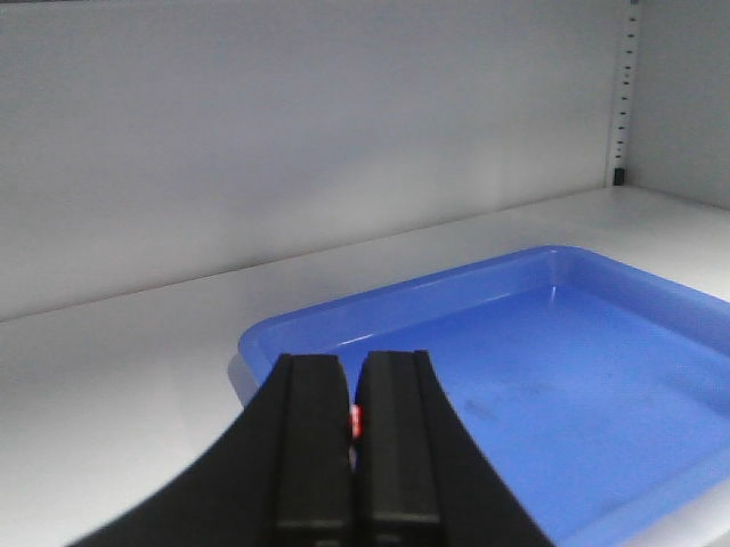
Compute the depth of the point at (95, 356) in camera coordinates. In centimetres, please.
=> Approx. 44.8 cm
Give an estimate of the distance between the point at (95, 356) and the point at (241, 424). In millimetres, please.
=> Approx. 408 mm
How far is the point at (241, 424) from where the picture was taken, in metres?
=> Approx. 0.089 m
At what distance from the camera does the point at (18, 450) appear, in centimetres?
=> Approx. 34.7 cm
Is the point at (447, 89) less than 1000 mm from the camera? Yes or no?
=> Yes
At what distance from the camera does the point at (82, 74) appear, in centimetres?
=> Approx. 48.5 cm
